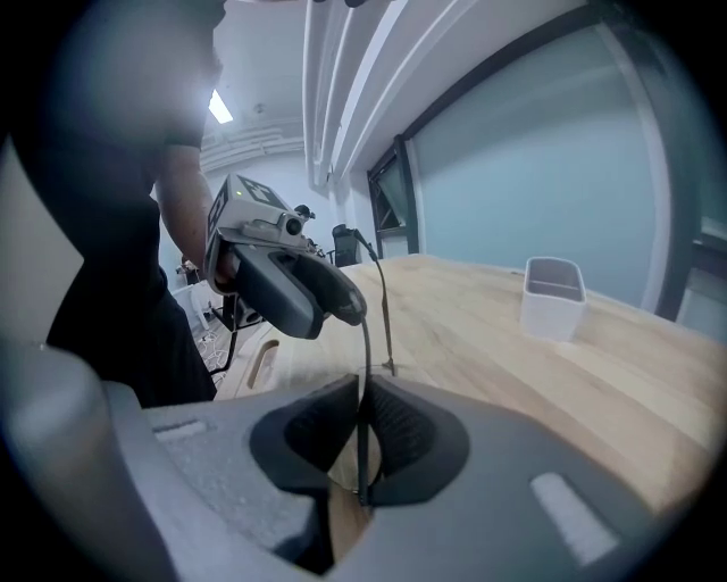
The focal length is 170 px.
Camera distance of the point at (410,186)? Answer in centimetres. 143.1 cm from the camera.
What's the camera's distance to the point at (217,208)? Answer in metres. 0.127 m or so.
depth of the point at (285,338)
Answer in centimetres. Approximately 29.4 cm.
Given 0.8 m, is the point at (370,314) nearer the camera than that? yes
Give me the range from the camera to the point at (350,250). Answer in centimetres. Estimated at 243.7 cm.
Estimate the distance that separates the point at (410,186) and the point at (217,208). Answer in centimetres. Just about 167.4 cm.
